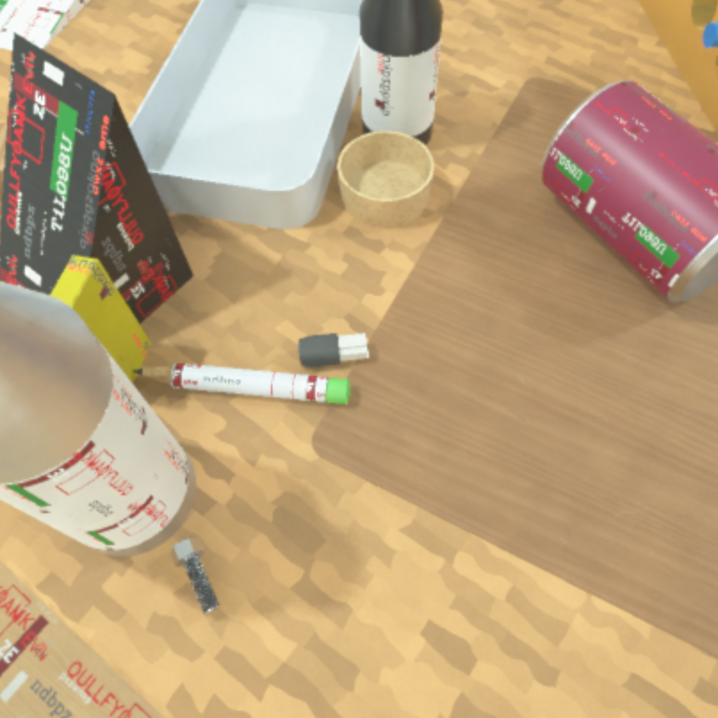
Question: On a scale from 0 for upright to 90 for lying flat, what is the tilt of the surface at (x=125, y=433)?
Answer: 0 deg

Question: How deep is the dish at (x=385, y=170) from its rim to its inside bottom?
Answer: 22 mm

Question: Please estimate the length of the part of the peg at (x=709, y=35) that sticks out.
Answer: 22 mm

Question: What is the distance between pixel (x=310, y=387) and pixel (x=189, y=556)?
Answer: 97 mm

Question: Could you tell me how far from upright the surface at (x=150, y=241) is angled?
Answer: 0 deg

